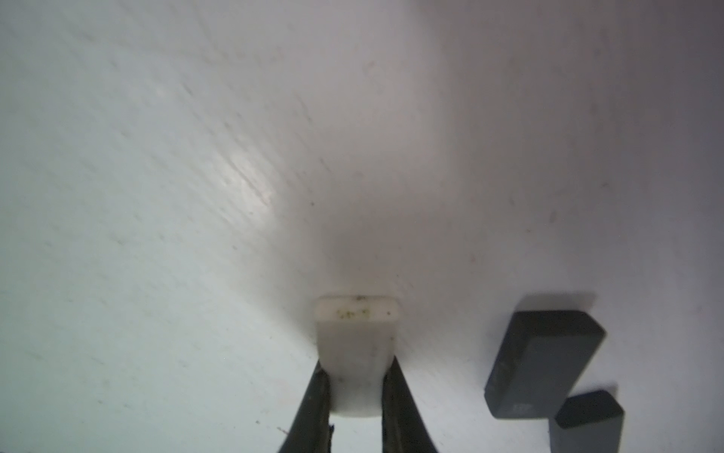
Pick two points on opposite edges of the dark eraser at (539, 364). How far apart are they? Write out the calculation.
Physical span: about 2.7 cm
Edges: (502, 341), (573, 385)
Span in the image = sqrt((573 - 502)^2 + (385 - 341)^2) = 84 px
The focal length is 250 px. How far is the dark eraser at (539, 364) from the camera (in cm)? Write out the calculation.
Distance from the camera = focal length * physical span / span in the image = 250 * 2.7 / 84 = 8.0 cm
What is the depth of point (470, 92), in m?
0.05
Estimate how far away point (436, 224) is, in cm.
6.5
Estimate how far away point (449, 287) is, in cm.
7.5
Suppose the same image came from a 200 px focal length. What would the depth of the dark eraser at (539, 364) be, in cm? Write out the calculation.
Distance from the camera = focal length * physical span / span in the image = 200 * 2.7 / 84 = 6.4 cm
